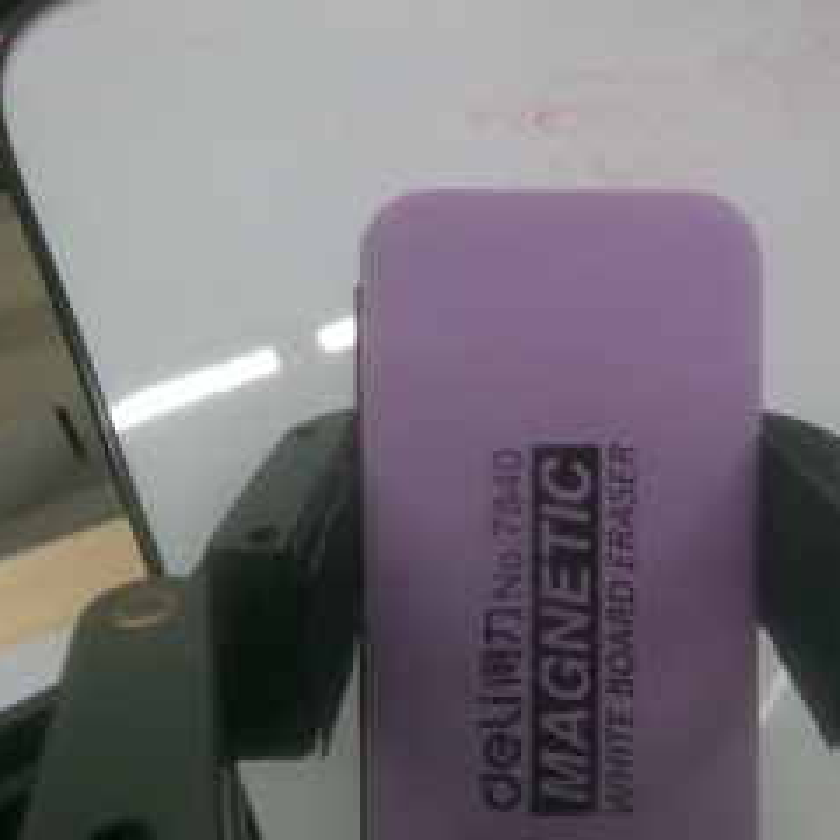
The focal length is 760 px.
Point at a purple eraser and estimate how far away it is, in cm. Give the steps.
Position in the image: (565, 306)
Edges: (365, 516), (754, 516)
Apparent size = 754 - 365 = 389 px
Actual size ≈ 4.5 cm
Distance from the camera = focal length × actual size / apparent size = 760 × 4.5 / 389 = 8.8 cm
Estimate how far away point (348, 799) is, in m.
0.166
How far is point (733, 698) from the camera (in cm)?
8.5
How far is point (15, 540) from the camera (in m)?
1.425
